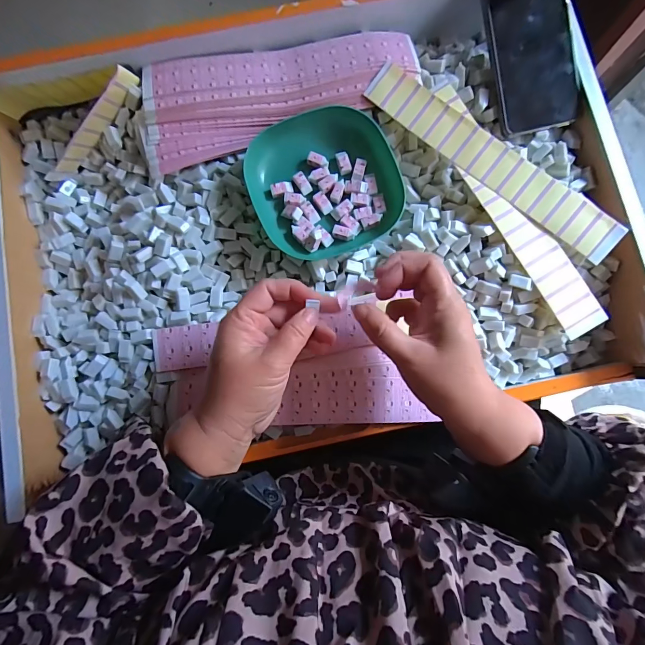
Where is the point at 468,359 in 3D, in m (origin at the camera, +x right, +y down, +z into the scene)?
(0.095, 0.024, 0.237)

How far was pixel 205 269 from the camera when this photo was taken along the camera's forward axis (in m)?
0.361

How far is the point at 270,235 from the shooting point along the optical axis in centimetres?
33.6

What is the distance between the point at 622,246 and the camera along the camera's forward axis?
336 mm

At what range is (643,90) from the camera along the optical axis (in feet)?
3.325

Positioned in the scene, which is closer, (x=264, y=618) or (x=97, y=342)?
(x=264, y=618)

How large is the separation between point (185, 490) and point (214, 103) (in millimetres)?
338

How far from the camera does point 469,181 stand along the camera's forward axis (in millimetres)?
342

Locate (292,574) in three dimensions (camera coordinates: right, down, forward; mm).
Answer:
(-17, 141, 204)

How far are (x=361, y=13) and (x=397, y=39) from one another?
0.042 metres

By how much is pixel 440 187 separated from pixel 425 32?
0.559 ft

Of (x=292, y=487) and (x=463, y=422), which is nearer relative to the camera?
(x=463, y=422)

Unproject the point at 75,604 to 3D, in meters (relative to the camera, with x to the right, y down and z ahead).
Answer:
(-0.152, 0.173, 0.223)

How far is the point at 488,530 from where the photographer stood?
0.776 feet

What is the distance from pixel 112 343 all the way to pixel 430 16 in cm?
44.7

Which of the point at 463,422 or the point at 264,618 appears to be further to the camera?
the point at 463,422

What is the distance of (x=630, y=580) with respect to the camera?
0.218 metres

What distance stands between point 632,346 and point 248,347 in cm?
36.4

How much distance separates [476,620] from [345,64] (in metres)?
0.433

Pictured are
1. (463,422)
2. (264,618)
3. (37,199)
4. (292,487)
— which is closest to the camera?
(264,618)

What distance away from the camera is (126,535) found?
0.746ft

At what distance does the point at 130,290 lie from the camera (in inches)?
13.26

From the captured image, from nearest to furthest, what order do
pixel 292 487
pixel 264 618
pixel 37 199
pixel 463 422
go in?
pixel 264 618 → pixel 463 422 → pixel 292 487 → pixel 37 199
